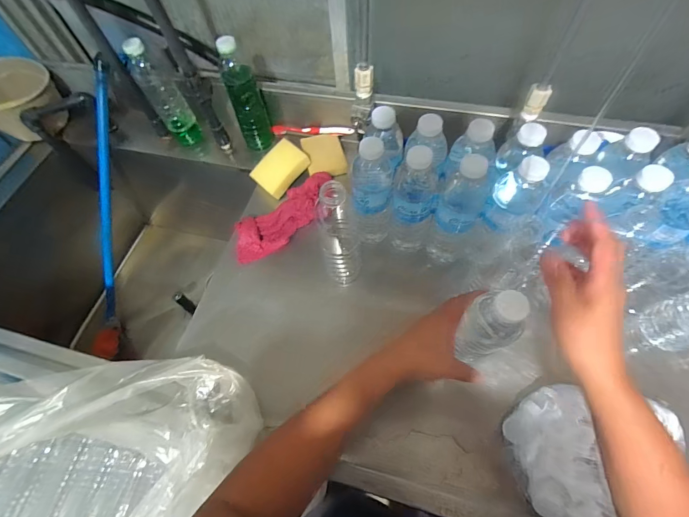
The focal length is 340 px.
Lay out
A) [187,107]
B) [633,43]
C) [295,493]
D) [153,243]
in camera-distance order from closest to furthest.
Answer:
[295,493], [633,43], [187,107], [153,243]

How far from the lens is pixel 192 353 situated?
53.2 cm

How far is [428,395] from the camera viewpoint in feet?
1.603

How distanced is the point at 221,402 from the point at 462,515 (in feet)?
1.148

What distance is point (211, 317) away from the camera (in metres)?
0.561

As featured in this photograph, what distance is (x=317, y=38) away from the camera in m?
0.694

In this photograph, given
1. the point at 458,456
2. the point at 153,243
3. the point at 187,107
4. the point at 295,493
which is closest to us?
the point at 295,493

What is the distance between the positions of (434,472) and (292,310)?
32.6 centimetres

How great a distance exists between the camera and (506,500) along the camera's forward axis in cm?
41.5

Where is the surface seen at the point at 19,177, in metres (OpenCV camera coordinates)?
(-0.754, -0.187, 0.788)

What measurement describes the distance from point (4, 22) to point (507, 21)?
106.6 centimetres

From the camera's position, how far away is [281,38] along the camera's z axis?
70.7 centimetres

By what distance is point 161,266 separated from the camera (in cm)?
102.7

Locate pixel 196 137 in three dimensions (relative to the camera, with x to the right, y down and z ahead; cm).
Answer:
(-32.8, -26.7, 75.7)

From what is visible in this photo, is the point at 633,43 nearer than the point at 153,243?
Yes

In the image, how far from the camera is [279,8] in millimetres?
663

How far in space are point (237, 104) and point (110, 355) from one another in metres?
0.713

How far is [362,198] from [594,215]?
27.3 cm

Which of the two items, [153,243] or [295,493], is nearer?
[295,493]

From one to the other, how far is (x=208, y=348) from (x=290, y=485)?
284mm

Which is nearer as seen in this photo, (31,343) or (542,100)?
(542,100)

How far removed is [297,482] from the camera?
1.068 feet

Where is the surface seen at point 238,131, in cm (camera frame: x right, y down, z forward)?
(-23.6, -27.9, 75.7)
